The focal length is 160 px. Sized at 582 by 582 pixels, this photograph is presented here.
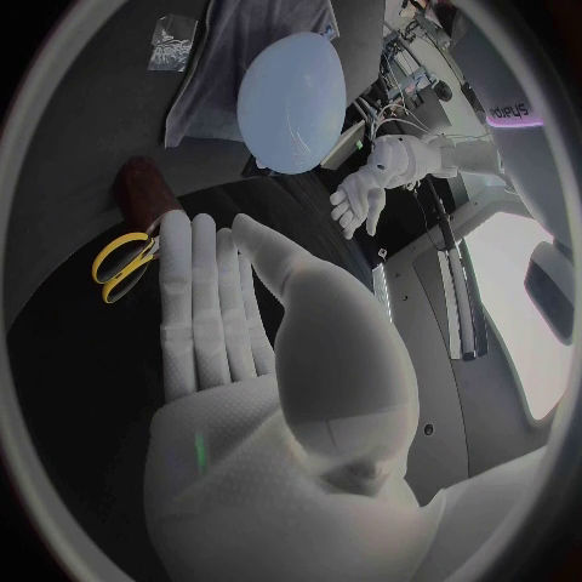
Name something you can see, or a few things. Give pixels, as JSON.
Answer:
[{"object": "scissors", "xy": [125, 257]}]

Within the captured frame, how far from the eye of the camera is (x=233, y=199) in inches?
35.28

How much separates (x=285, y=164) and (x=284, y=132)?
2.04 inches

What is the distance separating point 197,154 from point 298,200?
1.380 m

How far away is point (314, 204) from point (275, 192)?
0.655 metres

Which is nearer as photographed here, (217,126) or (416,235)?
(217,126)

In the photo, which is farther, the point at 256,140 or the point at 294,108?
the point at 256,140

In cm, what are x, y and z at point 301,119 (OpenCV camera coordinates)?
(1.8, -17.3, 16.4)

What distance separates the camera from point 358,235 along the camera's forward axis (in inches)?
94.07

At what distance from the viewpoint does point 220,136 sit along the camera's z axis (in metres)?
0.263

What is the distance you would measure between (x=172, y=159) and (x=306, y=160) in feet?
0.786

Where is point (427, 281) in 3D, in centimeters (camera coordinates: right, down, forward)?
(163.4, -7.1, 148.5)

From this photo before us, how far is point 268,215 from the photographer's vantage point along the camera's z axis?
42.51 inches

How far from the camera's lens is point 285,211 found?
4.104 feet

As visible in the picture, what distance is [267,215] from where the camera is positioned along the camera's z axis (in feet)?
3.507

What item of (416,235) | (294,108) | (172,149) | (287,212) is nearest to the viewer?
(294,108)

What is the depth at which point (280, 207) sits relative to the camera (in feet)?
4.023

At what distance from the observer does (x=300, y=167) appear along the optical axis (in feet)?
0.786
